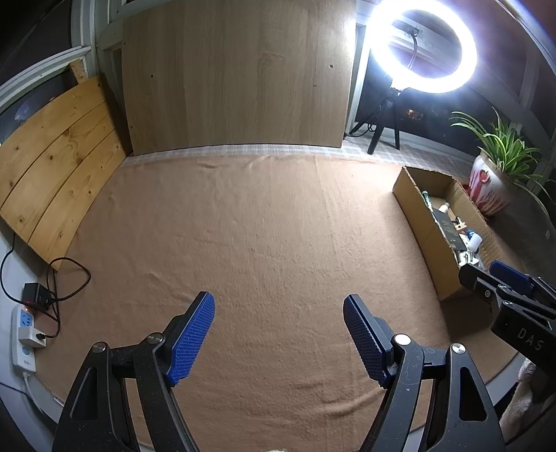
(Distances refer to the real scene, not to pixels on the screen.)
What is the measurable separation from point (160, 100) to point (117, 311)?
45.6 cm

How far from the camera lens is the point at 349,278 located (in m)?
0.273

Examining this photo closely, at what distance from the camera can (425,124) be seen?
1.813 ft

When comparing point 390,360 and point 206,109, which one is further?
point 206,109

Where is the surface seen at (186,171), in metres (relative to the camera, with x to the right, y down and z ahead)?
(-0.193, -0.137, 0.401)

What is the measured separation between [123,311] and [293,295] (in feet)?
0.767

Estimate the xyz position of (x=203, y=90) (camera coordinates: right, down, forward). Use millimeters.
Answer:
(-170, -329, 375)

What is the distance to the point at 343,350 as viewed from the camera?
8.42 inches

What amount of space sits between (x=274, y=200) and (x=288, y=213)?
0.117 ft

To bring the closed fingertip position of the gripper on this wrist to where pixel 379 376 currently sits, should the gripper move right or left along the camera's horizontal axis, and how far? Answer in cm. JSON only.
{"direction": "right", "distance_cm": 3.7}

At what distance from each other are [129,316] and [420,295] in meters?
0.408

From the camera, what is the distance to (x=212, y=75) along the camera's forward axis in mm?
354

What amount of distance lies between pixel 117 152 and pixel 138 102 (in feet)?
0.478

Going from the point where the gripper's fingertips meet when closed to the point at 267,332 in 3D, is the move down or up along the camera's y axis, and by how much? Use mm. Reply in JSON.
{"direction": "down", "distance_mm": 74}

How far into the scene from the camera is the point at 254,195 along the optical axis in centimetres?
36.1

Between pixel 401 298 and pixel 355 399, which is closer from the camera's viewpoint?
pixel 355 399

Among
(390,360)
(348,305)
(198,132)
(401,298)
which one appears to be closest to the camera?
(390,360)

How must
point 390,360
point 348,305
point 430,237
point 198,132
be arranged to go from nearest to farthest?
point 390,360 < point 348,305 < point 430,237 < point 198,132

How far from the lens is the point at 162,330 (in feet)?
0.703

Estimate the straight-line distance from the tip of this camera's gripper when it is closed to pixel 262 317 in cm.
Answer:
12.3

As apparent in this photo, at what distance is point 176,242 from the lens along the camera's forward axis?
29.4 cm

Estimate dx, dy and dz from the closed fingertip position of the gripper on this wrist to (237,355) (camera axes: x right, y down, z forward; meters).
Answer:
(-0.045, 0.095, 0.077)

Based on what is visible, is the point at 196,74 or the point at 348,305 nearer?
the point at 348,305

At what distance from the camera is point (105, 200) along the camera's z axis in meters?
0.346

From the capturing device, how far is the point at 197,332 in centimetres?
8.5

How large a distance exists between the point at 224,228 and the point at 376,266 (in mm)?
232

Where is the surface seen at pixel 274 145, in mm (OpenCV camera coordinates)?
(-11, -217, 476)
